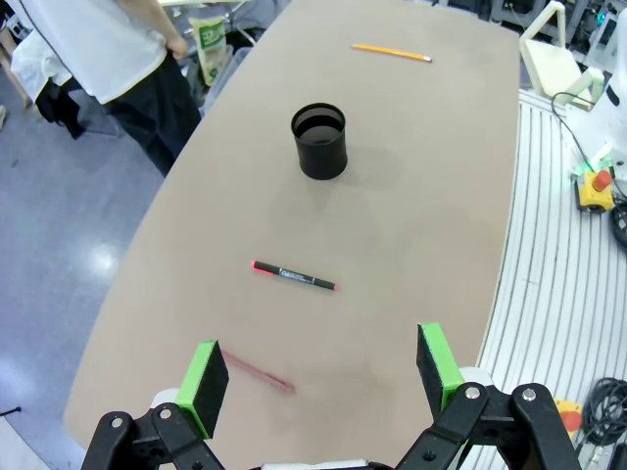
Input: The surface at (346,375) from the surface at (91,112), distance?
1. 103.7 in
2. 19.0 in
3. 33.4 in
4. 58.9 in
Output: 1. 103.7 in
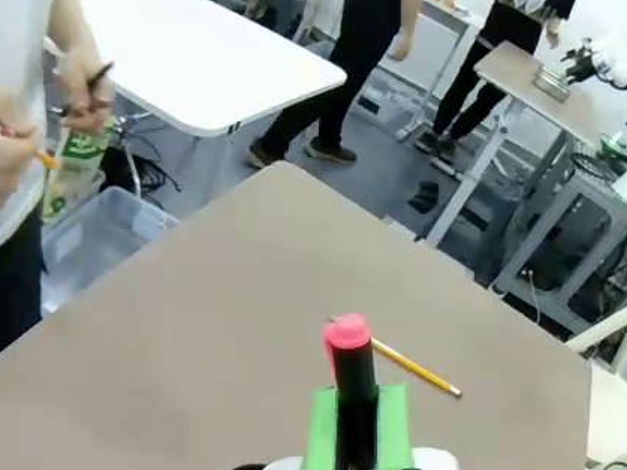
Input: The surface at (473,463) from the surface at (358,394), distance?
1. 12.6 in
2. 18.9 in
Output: 2. 18.9 in
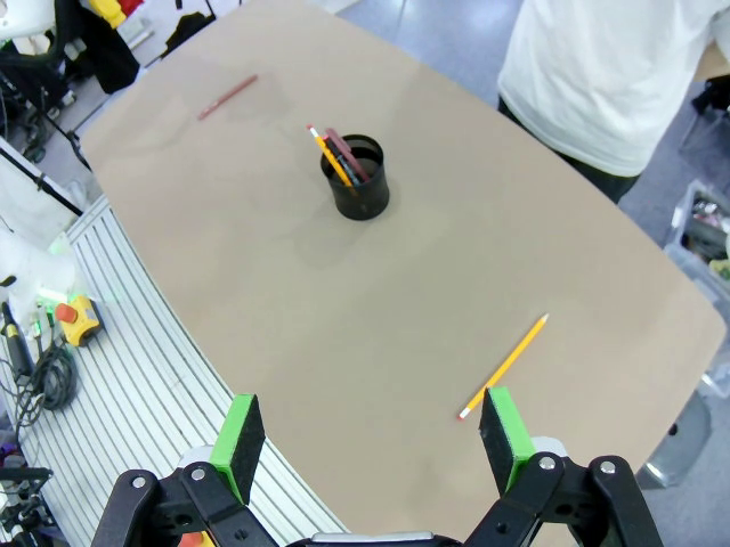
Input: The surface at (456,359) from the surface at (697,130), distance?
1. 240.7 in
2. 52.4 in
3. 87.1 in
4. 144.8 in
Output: 3. 87.1 in
